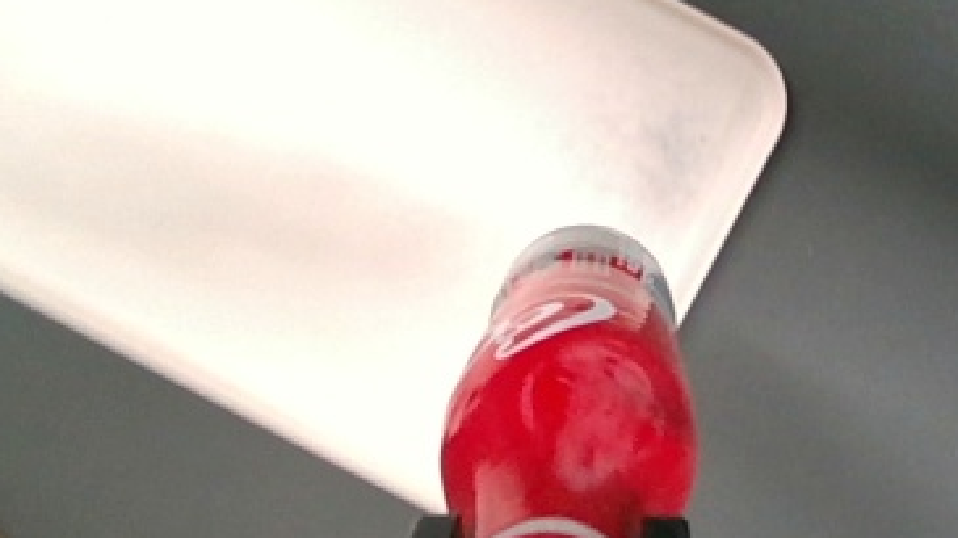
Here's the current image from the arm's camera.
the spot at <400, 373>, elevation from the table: 0.0 cm.
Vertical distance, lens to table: 48.5 cm.
